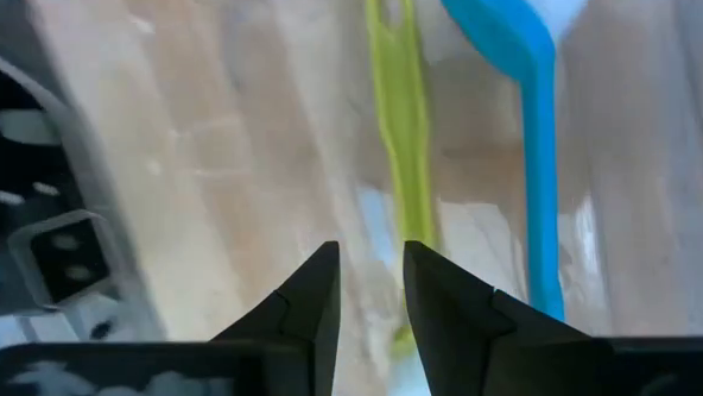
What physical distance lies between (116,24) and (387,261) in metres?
0.185

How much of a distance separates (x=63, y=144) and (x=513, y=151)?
0.243 metres

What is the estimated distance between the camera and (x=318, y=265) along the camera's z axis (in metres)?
0.087

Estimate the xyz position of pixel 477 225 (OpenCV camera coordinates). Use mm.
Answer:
(56, 12, 173)

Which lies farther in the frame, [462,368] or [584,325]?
[584,325]

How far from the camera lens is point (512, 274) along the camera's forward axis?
17.4cm

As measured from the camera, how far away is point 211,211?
0.688ft

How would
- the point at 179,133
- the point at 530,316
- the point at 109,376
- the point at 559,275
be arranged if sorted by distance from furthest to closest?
the point at 179,133 > the point at 559,275 > the point at 530,316 > the point at 109,376

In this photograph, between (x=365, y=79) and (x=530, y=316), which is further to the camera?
(x=365, y=79)

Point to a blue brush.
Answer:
(529,117)

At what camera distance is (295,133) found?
0.185m

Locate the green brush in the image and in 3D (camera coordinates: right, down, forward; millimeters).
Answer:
(399, 140), at (21, -25, 173)

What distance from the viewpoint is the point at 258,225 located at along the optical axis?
0.204 metres

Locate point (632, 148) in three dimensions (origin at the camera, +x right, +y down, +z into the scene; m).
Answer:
(0.109, -0.019, 0.149)

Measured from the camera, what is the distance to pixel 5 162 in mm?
201

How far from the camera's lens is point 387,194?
180 mm

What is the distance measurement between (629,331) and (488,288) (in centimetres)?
13.6

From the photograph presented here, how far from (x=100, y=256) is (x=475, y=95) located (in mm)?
216

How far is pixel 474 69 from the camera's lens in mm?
157
